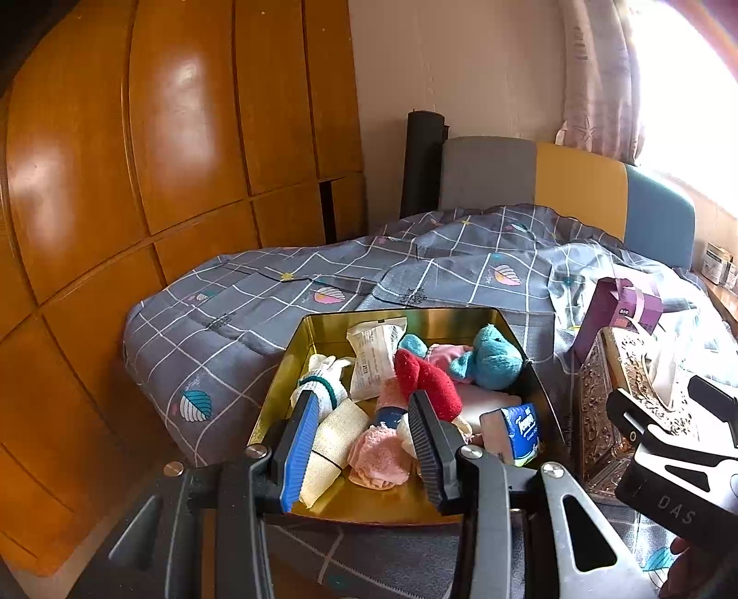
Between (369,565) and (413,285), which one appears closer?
(369,565)

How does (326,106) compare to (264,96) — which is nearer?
(264,96)

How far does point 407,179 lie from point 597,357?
1138 mm

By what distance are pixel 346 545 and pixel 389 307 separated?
0.379 m

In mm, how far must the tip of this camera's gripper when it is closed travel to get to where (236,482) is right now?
77

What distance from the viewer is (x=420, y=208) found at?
114.4 centimetres

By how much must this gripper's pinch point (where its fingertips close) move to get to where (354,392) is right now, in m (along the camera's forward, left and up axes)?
(0.193, 0.008, -0.048)

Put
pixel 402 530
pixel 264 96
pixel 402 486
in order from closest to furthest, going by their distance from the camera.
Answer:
pixel 402 530, pixel 402 486, pixel 264 96

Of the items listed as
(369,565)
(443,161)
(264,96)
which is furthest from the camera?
(443,161)

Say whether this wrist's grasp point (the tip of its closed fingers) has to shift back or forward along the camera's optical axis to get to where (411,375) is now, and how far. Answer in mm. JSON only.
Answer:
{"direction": "forward", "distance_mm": 132}

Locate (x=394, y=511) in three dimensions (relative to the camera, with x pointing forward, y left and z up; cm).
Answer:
(20.9, -2.8, -16.8)

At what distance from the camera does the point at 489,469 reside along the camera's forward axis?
2.57 inches

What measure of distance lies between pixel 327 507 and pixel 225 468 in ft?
0.652

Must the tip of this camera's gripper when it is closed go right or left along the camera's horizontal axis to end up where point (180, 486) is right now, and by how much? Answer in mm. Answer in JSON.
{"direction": "left", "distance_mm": 50}

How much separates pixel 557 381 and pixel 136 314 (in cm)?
88.9

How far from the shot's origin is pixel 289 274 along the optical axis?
2.108ft

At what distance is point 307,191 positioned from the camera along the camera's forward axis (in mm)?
1098

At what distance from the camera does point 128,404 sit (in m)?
0.564

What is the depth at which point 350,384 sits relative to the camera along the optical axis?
0.334m

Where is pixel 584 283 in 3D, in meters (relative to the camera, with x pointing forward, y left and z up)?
(0.486, -0.497, 0.085)

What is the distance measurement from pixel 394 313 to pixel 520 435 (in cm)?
24.0

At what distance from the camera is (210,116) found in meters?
0.612

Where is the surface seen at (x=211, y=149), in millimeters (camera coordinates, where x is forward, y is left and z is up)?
(671, 467, 537)

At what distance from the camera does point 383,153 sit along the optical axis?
1.314m

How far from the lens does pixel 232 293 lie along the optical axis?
59.8 cm

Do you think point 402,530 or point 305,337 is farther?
point 305,337

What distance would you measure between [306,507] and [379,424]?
0.345 ft
